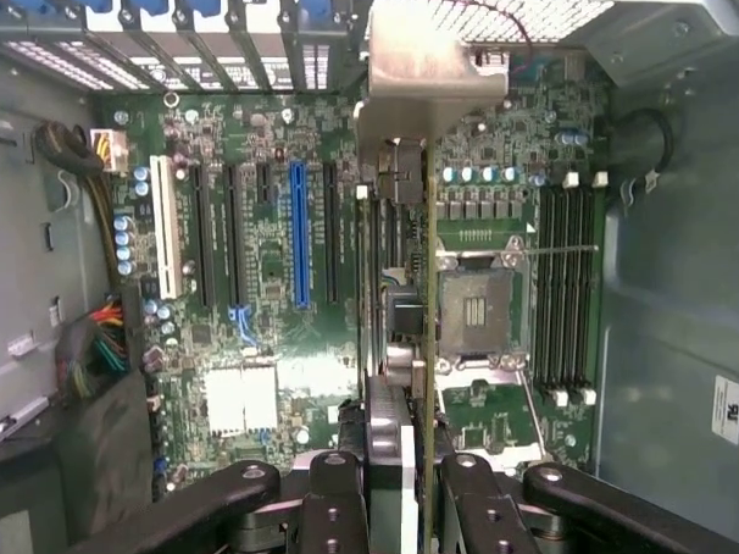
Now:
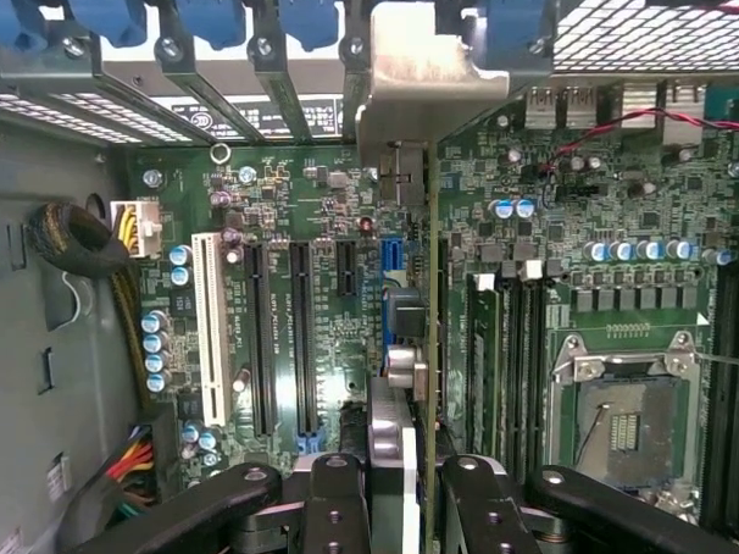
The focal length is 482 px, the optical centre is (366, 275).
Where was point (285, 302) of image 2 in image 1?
[221, 210]
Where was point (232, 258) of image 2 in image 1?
[180, 175]
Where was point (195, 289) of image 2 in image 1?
[153, 198]
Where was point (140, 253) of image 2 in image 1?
[112, 167]
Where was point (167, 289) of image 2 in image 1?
[133, 200]
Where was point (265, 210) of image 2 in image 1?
[205, 142]
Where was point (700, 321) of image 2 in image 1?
[529, 229]
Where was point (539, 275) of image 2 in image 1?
hidden
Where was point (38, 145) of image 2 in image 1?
[40, 83]
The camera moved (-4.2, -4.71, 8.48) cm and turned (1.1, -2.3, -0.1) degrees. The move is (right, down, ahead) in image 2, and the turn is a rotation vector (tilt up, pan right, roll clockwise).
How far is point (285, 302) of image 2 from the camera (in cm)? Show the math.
Same point in image 1: (221, 210)
Lens distortion: small
Corrected for the turn = (221, 210) rotated by (-1.1, 2.3, 0.1) degrees = (242, 220)
Disparity in y = 220 − 302 = -82 px
Pixels from centre = 220 − 275 = -55 px
Depth = (focal length × move down − pixels from centre × move ahead) / disparity = (482 × (-4.71) − (-55) × 8.48) / (-82) = (-2270.22 − (-466.4)) / (-82) = -1803.82 / (-82) = 22.0 cm
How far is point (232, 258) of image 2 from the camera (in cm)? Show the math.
Same point in image 1: (180, 175)
Lens distortion: small
Corrected for the turn = (180, 175) rotated by (-1.1, 2.3, 0.1) degrees = (203, 186)
Disparity in y = 186 − 258 = -72 px
Pixels from centre = 186 − 275 = -89 px
Depth = (focal length × move down − pixels from centre × move ahead) / disparity = (482 × (-4.71) − (-89) × 8.48) / (-72) = (-2270.22 − (-754.72)) / (-72) = -1515.5 / (-72) = 21.0 cm
